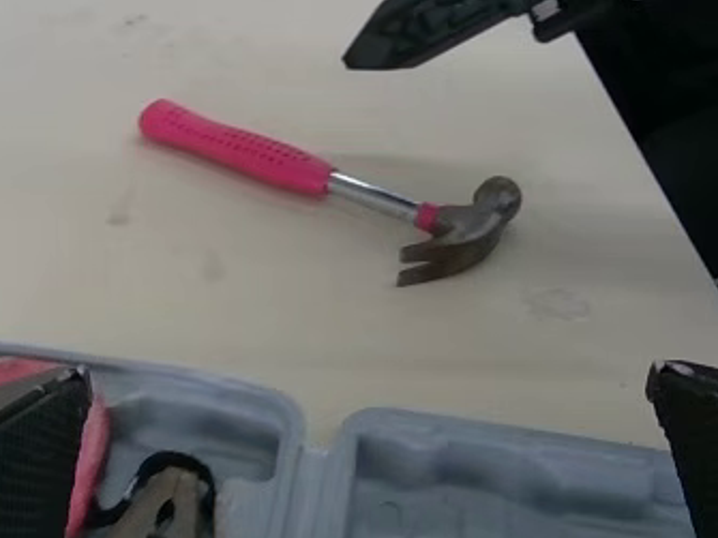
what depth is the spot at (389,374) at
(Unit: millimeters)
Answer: approx. 274mm
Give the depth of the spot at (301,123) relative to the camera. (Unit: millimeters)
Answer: approx. 407mm
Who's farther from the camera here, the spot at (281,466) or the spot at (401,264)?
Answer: the spot at (401,264)
